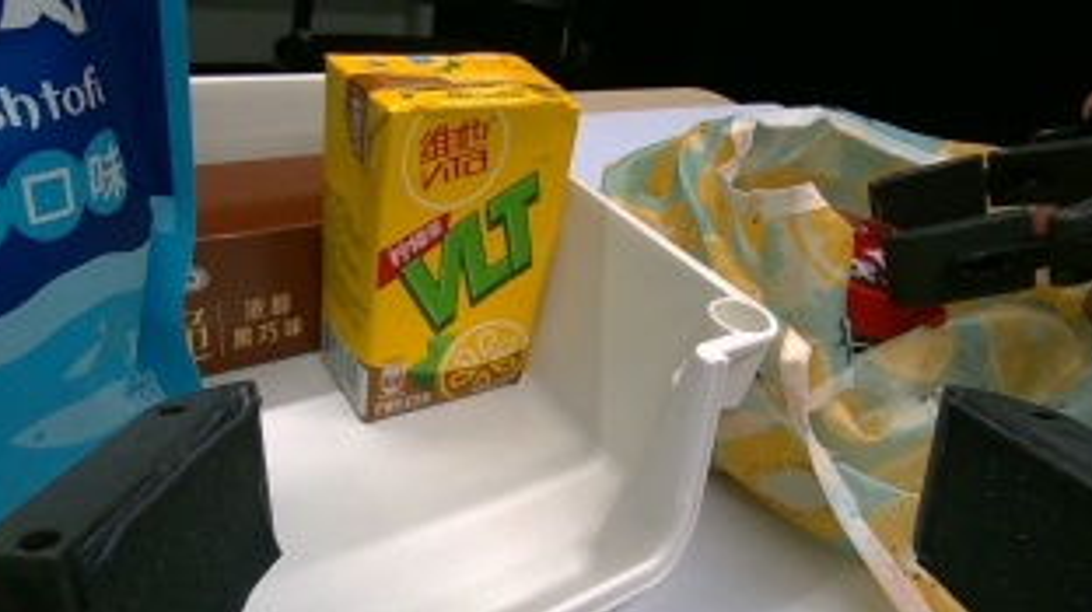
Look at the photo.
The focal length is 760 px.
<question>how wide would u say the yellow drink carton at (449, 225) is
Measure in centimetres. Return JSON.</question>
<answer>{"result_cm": 7.3}</answer>
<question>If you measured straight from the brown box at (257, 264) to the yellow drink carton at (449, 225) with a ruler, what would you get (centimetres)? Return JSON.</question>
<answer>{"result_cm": 6.7}</answer>
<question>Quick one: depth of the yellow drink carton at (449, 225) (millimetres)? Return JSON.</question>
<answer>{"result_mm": 225}</answer>
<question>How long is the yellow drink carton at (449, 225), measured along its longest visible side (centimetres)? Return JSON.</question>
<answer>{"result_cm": 11.0}</answer>
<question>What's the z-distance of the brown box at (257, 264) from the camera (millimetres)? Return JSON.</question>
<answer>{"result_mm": 244}</answer>
